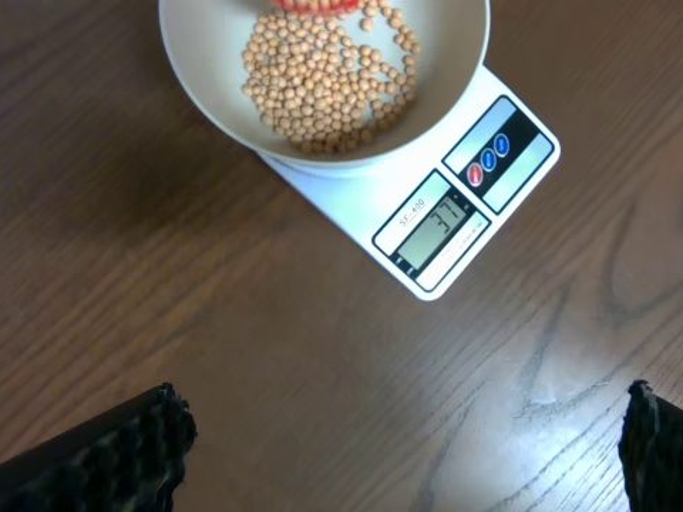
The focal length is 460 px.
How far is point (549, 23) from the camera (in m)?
0.355
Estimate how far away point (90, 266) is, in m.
0.311
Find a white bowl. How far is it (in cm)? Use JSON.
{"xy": [205, 26], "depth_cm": 25.3}
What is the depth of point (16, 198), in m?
0.309
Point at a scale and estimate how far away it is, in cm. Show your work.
Pixel: (424, 211)
Edges: (347, 232), (490, 72)
Size in pixels = √((490 − 347)² + (232 − 72)²) = 215 px
True size ≈ 15.0 cm
Distance from the camera = focal length × true size ÷ size in pixels = 460 × 15.0 ÷ 215 = 32.1 cm
